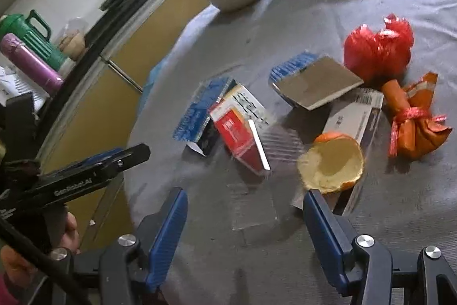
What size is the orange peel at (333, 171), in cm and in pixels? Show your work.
Real size ≈ 4.1 cm
Edge pixels: (321, 134), (340, 192)
Apparent size = √((340 - 321)² + (192 - 134)²) = 61 px
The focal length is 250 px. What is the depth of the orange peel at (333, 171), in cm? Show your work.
Distance = focal length · real size / apparent size = 250 · 4.1 / 61 = 16.8 cm
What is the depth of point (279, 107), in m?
0.271
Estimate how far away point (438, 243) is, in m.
0.113
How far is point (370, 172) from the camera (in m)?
0.174
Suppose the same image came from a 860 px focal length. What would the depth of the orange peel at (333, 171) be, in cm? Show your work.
Distance = focal length · real size / apparent size = 860 · 4.1 / 61 = 57.8 cm
